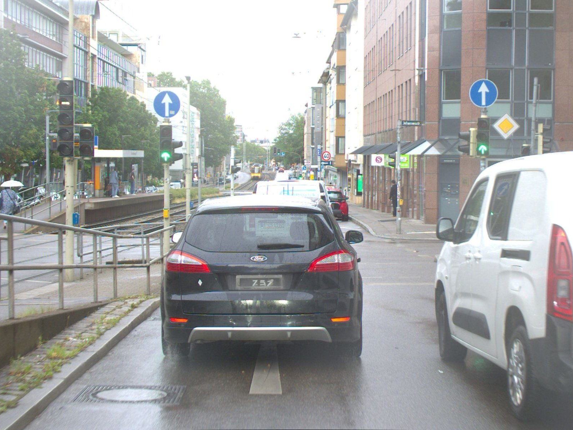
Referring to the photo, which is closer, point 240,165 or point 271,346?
point 271,346

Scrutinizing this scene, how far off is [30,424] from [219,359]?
250 centimetres

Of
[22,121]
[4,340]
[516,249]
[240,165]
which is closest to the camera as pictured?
[516,249]

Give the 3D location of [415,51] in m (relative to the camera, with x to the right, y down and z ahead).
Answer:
(5.84, -7.29, 55.21)

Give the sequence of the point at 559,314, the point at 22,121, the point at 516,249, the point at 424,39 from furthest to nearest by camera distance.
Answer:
the point at 22,121
the point at 424,39
the point at 516,249
the point at 559,314

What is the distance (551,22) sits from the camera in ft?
165

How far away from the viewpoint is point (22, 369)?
372 inches

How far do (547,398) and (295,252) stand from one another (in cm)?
296

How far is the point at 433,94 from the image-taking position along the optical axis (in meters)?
49.7

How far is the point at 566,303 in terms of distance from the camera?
24.6 feet

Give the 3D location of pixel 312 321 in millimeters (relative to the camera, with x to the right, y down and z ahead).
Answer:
(213, 866, 10008)

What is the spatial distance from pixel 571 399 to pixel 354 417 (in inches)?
56.3

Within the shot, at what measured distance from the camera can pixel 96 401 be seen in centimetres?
892

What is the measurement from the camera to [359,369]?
34.0ft

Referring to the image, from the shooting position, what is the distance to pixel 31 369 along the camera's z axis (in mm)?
9397

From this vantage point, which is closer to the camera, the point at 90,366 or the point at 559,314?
the point at 559,314

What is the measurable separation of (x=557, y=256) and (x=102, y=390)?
12.2ft

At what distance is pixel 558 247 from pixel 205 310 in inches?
135

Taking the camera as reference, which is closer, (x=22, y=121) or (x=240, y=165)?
(x=240, y=165)

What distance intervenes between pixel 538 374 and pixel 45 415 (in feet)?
10.6

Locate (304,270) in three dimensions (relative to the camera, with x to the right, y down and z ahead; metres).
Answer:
(0.15, 0.45, 10.00)

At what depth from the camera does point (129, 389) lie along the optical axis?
9.47 metres

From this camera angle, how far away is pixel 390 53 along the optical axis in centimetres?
7141
